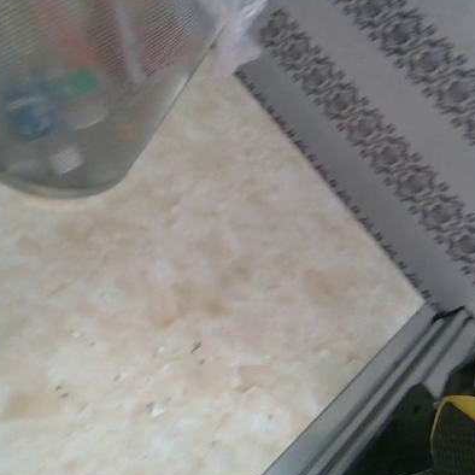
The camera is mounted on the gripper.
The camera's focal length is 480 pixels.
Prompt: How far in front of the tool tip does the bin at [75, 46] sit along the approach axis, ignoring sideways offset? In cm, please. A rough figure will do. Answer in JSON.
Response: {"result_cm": 30}

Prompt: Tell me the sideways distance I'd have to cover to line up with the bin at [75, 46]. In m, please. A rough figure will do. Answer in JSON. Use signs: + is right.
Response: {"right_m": -0.09}

